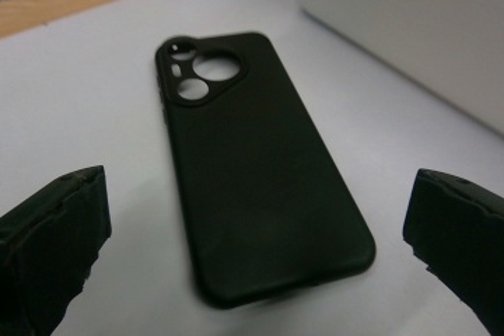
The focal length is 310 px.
The black phone case located at x=261, y=160 measures 75 millimeters across.
